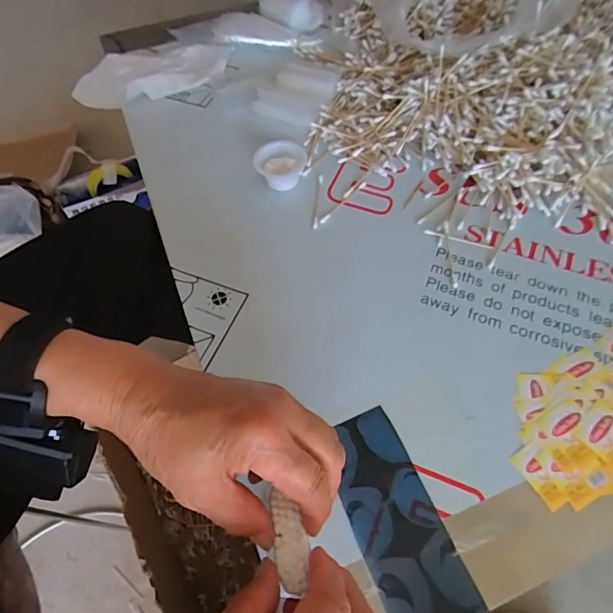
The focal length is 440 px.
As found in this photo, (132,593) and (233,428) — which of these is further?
(132,593)

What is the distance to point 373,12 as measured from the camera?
0.565 meters

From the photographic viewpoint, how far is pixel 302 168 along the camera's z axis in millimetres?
467

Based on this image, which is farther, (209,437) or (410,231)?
(410,231)

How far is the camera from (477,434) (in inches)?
13.34

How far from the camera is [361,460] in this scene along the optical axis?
1.087 ft

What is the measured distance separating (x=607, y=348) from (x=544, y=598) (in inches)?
19.62

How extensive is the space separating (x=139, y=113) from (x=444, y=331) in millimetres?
448

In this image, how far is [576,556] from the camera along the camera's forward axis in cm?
29.7

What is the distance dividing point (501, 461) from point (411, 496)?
0.074 m

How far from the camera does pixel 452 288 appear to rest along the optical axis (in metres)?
0.404

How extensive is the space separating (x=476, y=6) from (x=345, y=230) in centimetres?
35.1

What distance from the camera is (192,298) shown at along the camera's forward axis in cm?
40.5

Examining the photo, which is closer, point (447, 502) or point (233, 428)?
point (233, 428)

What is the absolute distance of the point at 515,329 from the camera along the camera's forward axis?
383mm

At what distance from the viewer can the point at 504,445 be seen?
0.335 metres

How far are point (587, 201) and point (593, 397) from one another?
21.3 centimetres

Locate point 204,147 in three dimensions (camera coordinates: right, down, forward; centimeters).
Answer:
(-12.6, -19.7, 54.7)

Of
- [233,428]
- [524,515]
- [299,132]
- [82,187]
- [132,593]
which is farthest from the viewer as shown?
[82,187]

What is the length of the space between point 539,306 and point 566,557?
0.198 m

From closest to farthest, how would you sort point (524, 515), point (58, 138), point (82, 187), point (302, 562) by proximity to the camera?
point (302, 562), point (524, 515), point (82, 187), point (58, 138)

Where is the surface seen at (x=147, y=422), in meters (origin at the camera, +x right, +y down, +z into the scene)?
(-0.080, 0.058, 0.221)

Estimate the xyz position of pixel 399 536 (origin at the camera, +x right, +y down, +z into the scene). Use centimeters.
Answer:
(6.4, 16.0, 30.6)
